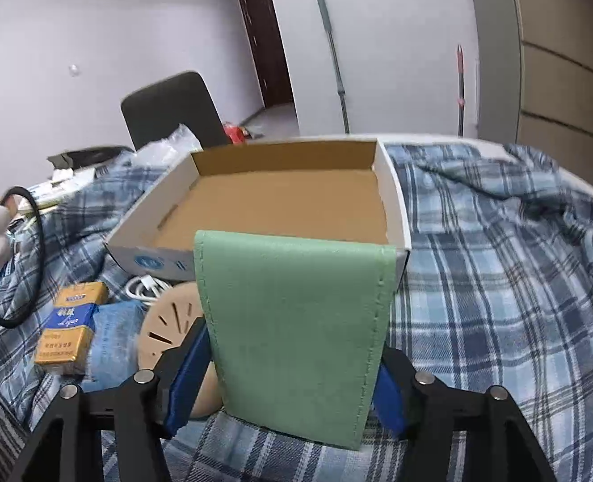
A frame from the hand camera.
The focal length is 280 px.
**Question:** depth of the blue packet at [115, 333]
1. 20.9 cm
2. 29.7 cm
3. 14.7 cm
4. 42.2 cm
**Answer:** 3. 14.7 cm

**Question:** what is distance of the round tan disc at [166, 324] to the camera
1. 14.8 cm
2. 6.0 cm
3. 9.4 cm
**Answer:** 1. 14.8 cm

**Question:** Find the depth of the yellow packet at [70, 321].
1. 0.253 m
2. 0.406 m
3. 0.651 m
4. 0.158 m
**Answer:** 4. 0.158 m

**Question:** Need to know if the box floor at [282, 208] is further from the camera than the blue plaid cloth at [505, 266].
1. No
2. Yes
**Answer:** 2. Yes

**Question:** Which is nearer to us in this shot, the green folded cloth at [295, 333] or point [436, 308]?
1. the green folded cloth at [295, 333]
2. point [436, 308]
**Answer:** 1. the green folded cloth at [295, 333]

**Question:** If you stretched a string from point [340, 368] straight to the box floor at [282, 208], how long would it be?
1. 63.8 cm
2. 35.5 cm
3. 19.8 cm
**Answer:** 3. 19.8 cm

